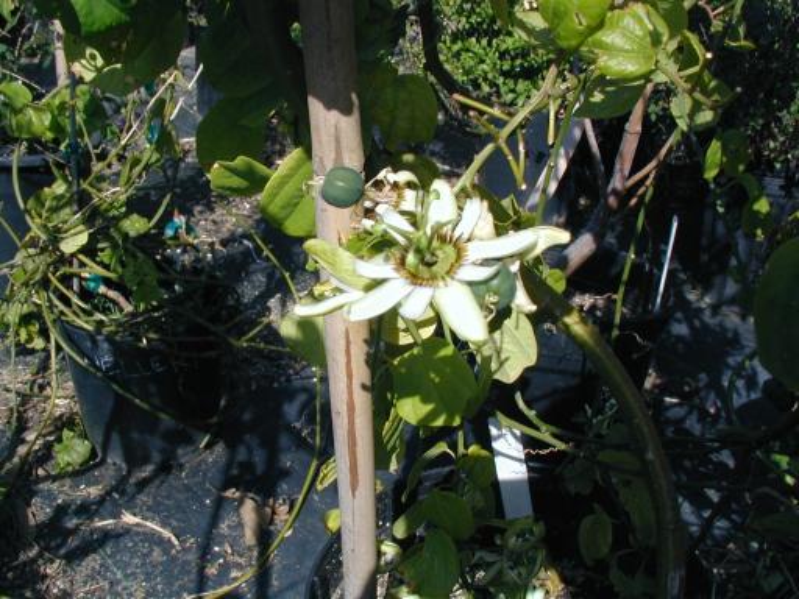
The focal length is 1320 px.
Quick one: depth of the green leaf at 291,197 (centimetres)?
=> Roughly 69.9 cm
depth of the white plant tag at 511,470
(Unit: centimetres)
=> Roughly 97.8 cm
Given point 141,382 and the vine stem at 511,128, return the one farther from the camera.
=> Point 141,382
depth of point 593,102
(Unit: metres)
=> Roughly 0.756 m
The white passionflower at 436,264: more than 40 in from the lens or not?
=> No
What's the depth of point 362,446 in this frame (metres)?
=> Roughly 0.707 m
